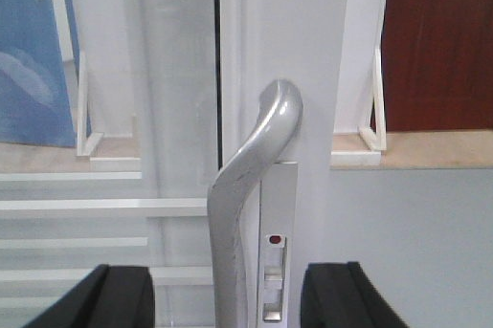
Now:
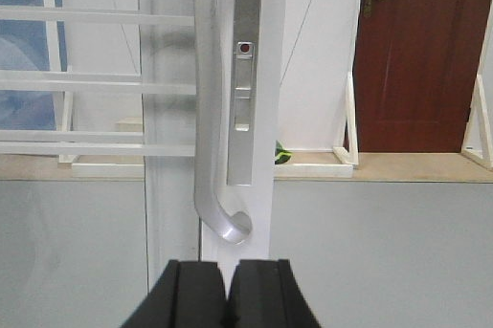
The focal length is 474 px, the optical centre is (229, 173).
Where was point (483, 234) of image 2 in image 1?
out of view
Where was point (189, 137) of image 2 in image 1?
[208, 322]
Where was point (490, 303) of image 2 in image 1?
out of view
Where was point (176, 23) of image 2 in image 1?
[187, 211]
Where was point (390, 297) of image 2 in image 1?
[422, 316]
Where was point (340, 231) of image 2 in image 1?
[368, 233]
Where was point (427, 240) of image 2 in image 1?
[461, 242]
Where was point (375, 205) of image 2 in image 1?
[405, 198]
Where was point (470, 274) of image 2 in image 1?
out of view
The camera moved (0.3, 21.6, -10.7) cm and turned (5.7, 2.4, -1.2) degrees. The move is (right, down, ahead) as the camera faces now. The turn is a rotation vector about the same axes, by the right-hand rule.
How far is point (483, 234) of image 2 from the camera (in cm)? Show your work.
Match in image 1: out of view, so can't triangulate
Estimated depth ≈ 221.7 cm
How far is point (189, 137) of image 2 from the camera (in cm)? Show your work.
Match in image 1: (208, 322)
Lens distortion: small
Without the rotation = (208, 322) rotated by (-5.7, -2.4, 1.2) degrees = (183, 375)
Shift in y = 375 − 137 = 238 px
Pixels from centre = 375 − 173 = 202 px
Depth = (focal length × move down − pixels from centre × move ahead) ÷ shift = (474 × 21.6 − 202 × (-10.7)) ÷ 238 = (10238.4 − (-2161.4)) ÷ 238 = 12399.8 ÷ 238 = 52.1 cm
